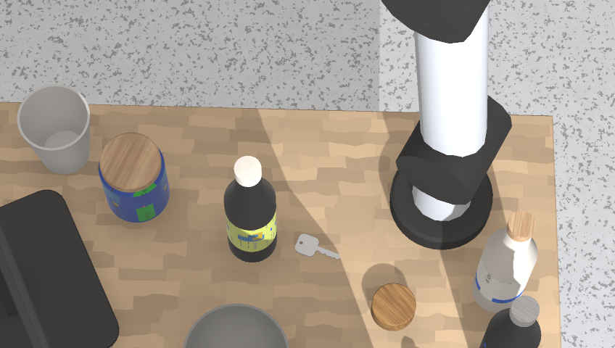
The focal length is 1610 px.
How much distance separates the camera from the cylinder at x=393, y=307? I need it in m. -> 1.91
The cup at x=56, y=127 is further than the bottle at x=514, y=326 by how much? I need it in m. -> 0.29
Would you say the spot at x=121, y=97 lies more than 5 m from where the camera is? Write 1 for yes and 0 for no. -> 0
For the spot at x=128, y=191 and the spot at x=387, y=3, whose distance to the camera is larger? -> spot at x=128, y=191
Depth of the spot at x=94, y=216 from the viewer? I need it in m. -> 1.98
Q: distance between the spot at x=218, y=17 and the cylinder at x=393, y=307? I need it in m. -> 1.28
Depth estimate for the spot at x=599, y=133, please. I need it in m. -> 2.99
distance from camera to the spot at x=218, y=17? I need it in m. -> 3.07
